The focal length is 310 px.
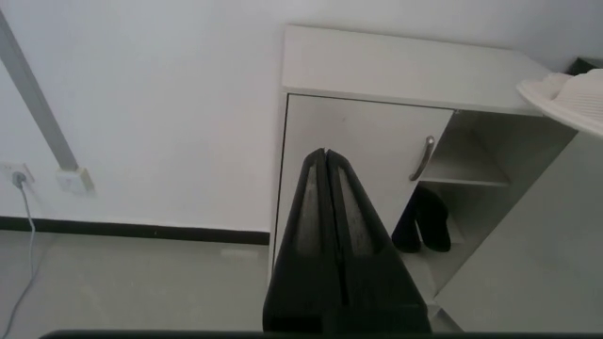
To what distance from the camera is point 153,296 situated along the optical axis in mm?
939

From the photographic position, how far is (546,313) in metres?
0.619

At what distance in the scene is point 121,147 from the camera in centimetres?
81.0

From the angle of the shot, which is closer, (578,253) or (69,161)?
(578,253)

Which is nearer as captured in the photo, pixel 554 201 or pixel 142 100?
pixel 554 201

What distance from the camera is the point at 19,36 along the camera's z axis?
2.046 feet

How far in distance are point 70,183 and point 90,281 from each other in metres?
0.319

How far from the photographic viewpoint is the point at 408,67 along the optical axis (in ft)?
1.663

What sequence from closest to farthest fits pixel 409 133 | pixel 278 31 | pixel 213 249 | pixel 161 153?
pixel 409 133, pixel 278 31, pixel 161 153, pixel 213 249

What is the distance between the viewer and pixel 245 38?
630mm

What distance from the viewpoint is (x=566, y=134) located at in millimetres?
516

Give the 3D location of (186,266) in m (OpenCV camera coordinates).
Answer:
(-0.375, 0.303, 1.012)

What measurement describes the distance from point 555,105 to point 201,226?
3.187ft

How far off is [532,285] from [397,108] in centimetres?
50.8

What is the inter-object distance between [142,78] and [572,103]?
739mm

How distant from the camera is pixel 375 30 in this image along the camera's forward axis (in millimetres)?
625

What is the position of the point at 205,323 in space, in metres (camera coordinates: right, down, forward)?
(-0.277, 0.439, 0.900)
